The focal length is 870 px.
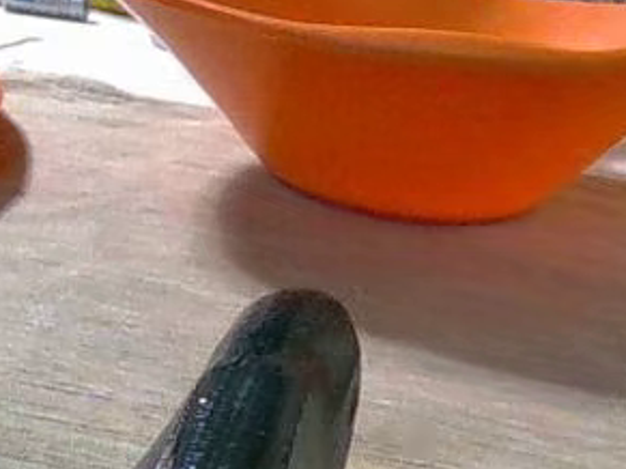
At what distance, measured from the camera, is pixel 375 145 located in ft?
0.701

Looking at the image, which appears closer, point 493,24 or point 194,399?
point 194,399

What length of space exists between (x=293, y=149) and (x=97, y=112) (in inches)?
4.47

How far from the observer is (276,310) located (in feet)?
0.314

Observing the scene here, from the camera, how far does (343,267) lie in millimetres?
207

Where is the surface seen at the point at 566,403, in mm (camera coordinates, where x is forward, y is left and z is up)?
(153, -46, -31)

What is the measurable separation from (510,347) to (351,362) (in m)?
0.076

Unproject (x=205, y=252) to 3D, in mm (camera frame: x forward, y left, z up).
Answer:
(208, 24, -4)

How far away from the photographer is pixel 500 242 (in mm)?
233

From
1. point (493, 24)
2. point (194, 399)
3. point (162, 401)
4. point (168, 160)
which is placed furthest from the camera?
point (493, 24)

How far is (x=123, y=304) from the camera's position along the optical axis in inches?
6.99

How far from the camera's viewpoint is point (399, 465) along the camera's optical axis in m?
0.132

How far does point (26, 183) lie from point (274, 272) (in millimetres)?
80

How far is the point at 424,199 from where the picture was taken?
23.0 centimetres

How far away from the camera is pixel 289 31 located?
185 millimetres

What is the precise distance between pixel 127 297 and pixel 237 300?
22 millimetres

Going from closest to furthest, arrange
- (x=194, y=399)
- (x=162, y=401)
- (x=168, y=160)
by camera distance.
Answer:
(x=194, y=399)
(x=162, y=401)
(x=168, y=160)

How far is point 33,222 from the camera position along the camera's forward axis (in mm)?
215

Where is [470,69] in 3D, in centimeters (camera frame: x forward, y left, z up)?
(18.0, -3.3, 3.4)

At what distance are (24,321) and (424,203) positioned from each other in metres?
0.108

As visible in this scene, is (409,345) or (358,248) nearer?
(409,345)

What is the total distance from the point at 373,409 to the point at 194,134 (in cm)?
17.9

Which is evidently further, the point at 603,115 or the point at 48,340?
the point at 603,115
